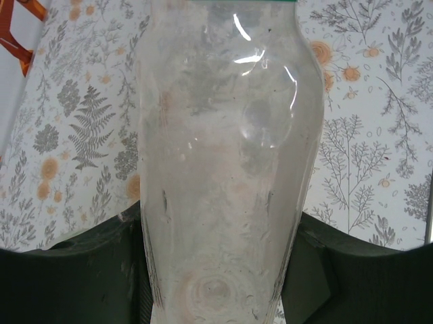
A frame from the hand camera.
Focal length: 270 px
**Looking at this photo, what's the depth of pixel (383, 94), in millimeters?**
~329 mm

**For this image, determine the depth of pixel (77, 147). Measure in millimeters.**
~470 mm

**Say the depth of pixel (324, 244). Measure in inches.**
~3 in

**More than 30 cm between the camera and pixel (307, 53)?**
Yep

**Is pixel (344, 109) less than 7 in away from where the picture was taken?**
Nope

